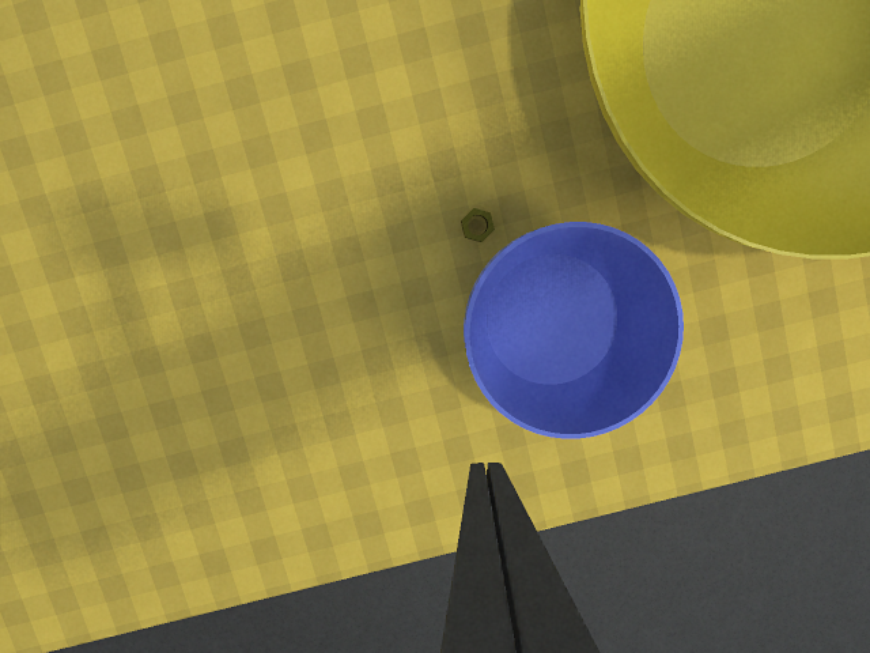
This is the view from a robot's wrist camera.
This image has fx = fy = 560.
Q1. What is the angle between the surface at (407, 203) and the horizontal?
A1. 0°

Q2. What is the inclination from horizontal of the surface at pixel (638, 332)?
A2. 67°

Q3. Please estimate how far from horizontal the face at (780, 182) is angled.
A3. 38°

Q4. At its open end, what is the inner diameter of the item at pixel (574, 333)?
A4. 99 millimeters

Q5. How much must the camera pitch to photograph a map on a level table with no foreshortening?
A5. 8°

